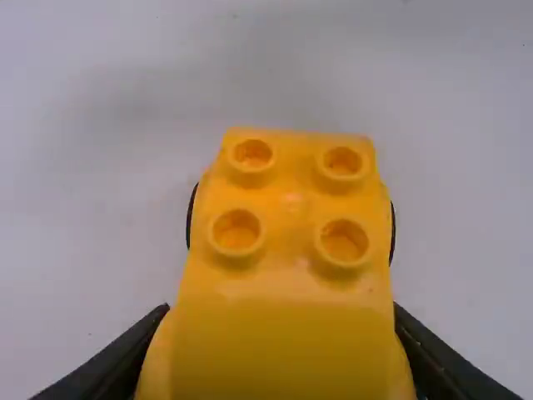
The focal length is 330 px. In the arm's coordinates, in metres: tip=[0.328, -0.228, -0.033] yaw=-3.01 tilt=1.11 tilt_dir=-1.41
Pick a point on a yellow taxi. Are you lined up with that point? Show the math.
Yellow taxi: at (291, 283)
Spot straight below the gripper: (275, 321)
Offset right in the picture ≈ 0.005 m
Offset up in the picture ≈ -0.007 m (as if seen from straight overhead; perspective puts the point's pixel above the landing spot)
Picture right, in the arm's axes = (cos(yaw), sin(yaw)) = (cos(-3.01), sin(-3.01)) = (-0.991, -0.131)
Picture up, in the arm's axes = (-sin(yaw), cos(yaw)) = (0.131, -0.991)
Move = offset right * picture right + offset up * picture up = 0.005 * (-0.991, -0.131) + (-0.007) * (0.131, -0.991) = (-0.006, 0.006) m
New position = tip + move = (0.328, -0.228) + (-0.006, 0.006) = (0.322, -0.222) m
Distance to move = sqrt((-0.006)^2 + 0.006^2) = 0.008 m
Lined up (within 0.02 m)? 0.008 < 0.02, so yes
